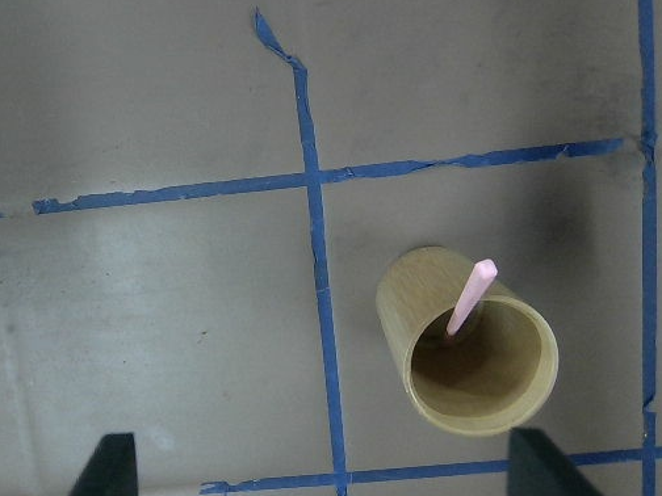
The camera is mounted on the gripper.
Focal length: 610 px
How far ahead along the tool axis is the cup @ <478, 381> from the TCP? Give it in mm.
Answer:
218 millimetres or so.
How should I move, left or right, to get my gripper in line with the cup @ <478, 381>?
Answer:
Right!
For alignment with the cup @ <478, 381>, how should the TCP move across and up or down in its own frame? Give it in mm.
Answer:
Move 116 millimetres right and 61 millimetres down.
